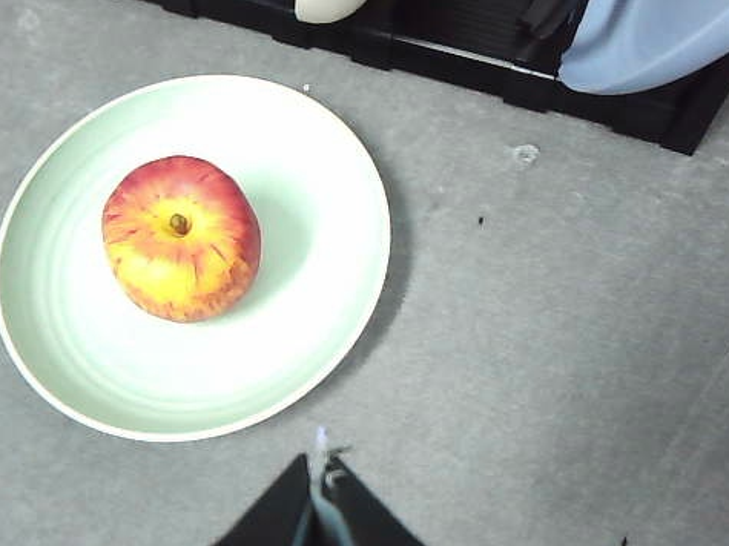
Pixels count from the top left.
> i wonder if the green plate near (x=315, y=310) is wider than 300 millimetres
No
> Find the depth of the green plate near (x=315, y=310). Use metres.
0.347 metres
